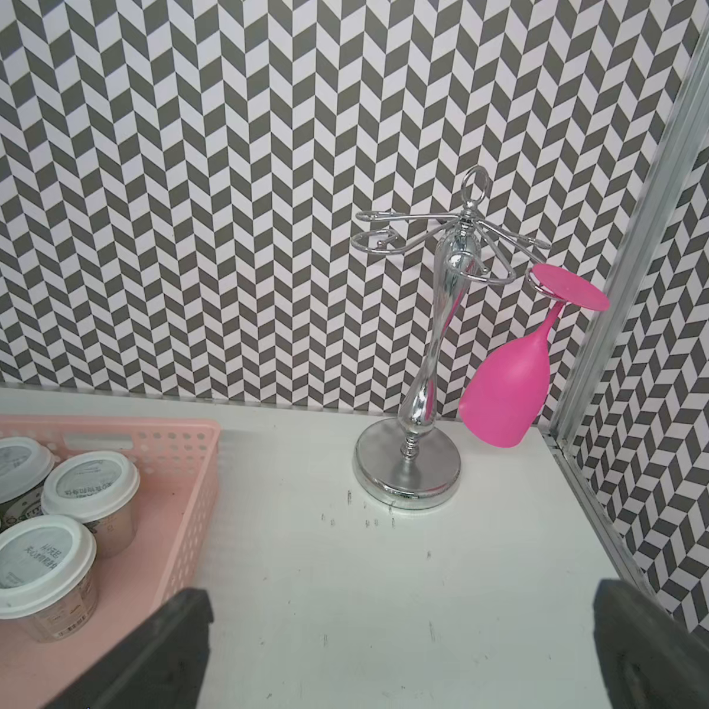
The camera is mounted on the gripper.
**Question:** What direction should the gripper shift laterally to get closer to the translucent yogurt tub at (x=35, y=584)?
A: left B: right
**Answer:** A: left

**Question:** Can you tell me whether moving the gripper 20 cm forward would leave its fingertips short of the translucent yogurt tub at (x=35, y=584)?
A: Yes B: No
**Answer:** B: No

